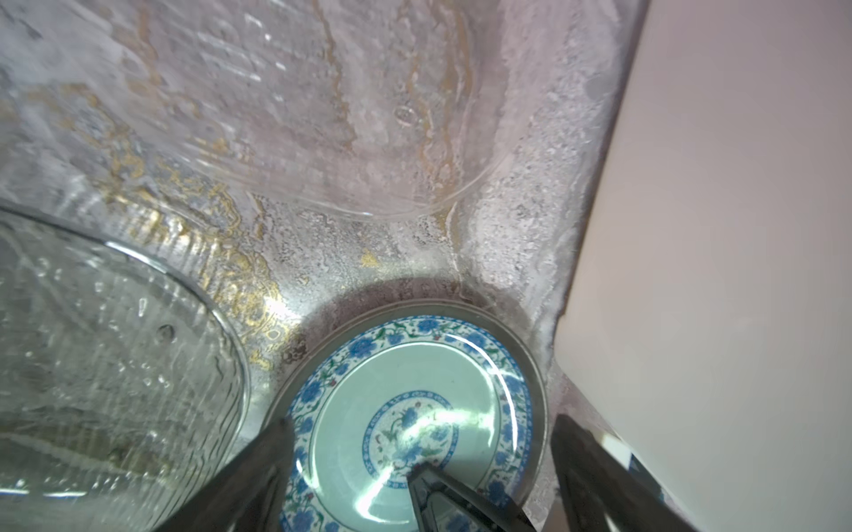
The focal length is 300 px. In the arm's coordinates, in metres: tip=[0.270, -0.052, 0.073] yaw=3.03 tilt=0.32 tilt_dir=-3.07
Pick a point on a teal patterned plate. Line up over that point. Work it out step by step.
Teal patterned plate: pixel (405, 382)
Spot straight below the gripper: (382, 326)
Offset right in the picture ~ 0.010 m
Offset up in the picture ~ -0.034 m
Picture right, in the arm's axes = (cos(yaw), sin(yaw)) = (cos(3.03), sin(3.03)) = (-0.994, 0.111)
Picture up, in the arm's axes = (-sin(yaw), cos(yaw)) = (-0.111, -0.994)
Move = offset right * picture right + offset up * picture up = 0.010 * (-0.994, 0.111) + (-0.034) * (-0.111, -0.994) = (-0.006, 0.035) m
Target = tip + move = (0.270, -0.052) + (-0.006, 0.035) = (0.264, -0.017) m
Length of the move = sqrt((-0.006)**2 + 0.035**2) = 0.036 m
Already lined up (within 0.02 m)? 0.036 >= 0.02, so no
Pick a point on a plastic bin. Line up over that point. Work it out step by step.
Plastic bin: pixel (715, 231)
Spot straight below the gripper: (382, 326)
Offset right in the picture ~ 0.108 m
Offset up in the picture ~ 0.051 m
Picture right, in the arm's axes = (cos(yaw), sin(yaw)) = (cos(3.03), sin(3.03)) = (-0.994, 0.111)
Picture up, in the arm's axes = (-sin(yaw), cos(yaw)) = (-0.111, -0.994)
Move = offset right * picture right + offset up * picture up = 0.108 * (-0.994, 0.111) + 0.051 * (-0.111, -0.994) = (-0.113, -0.039) m
Target = tip + move = (0.270, -0.052) + (-0.113, -0.039) = (0.157, -0.091) m
Length of the move = sqrt((-0.113)**2 + (-0.039)**2) = 0.120 m
Already lined up (within 0.02 m)? 0.120 >= 0.02, so no
